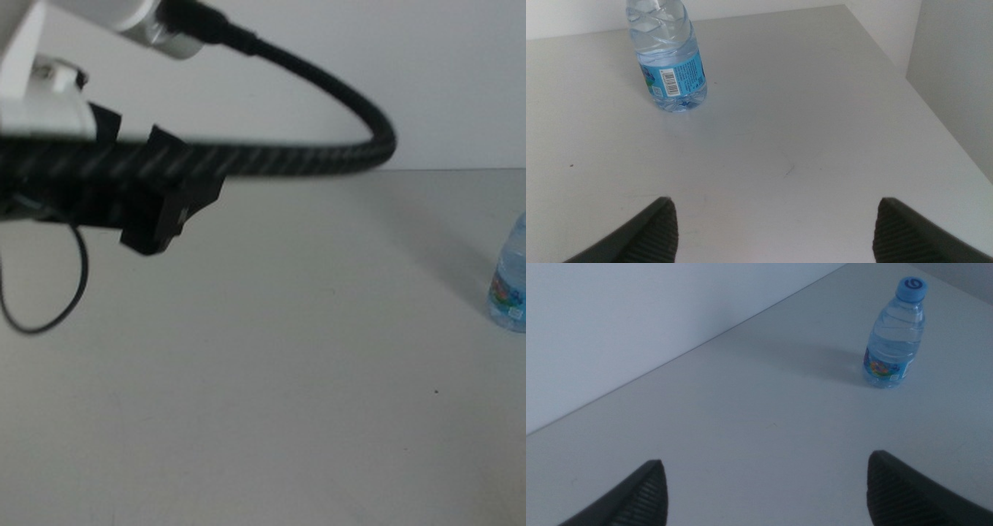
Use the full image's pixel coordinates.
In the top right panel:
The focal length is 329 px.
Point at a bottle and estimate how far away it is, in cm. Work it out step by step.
Pixel: (668, 62)
Edge pixels: (638, 60), (697, 43)
Apparent size = √((697 - 638)² + (60 - 43)²) = 61 px
Physical size ≈ 6.4 cm
Distance = focal length × physical size / apparent size = 329 × 6.4 / 61 = 34.5 cm
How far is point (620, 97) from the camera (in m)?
0.419
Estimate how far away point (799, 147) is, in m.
0.321
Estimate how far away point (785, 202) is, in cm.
26.9
